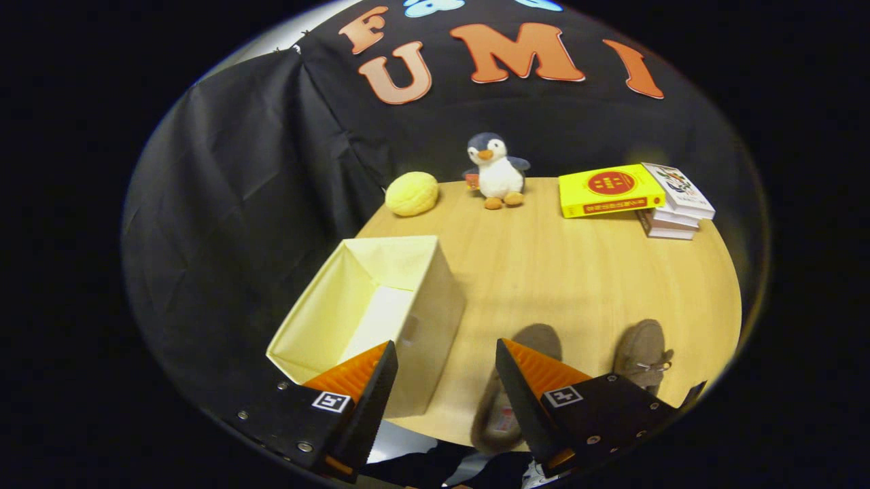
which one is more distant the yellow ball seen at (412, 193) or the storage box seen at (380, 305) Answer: yellow ball
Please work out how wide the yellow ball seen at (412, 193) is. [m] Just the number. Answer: 0.152
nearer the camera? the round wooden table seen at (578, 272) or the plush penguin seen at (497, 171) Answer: round wooden table
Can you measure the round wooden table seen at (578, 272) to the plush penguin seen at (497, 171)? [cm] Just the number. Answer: 33.6
